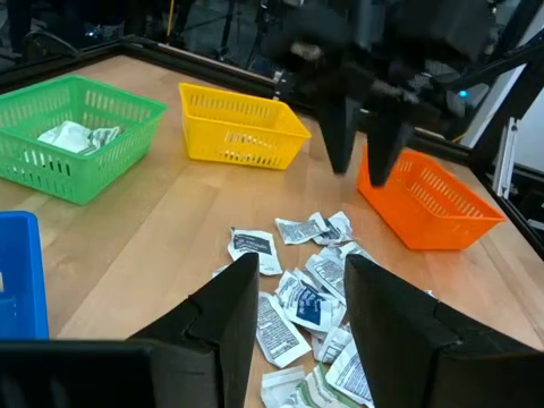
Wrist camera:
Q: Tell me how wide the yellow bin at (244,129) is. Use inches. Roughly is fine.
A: 6 in
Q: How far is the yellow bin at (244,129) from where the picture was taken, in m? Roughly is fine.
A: It's roughly 0.41 m from the lens.
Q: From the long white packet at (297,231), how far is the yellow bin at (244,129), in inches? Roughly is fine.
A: The distance is about 5 in.
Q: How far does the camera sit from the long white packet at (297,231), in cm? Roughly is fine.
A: Approximately 36 cm.
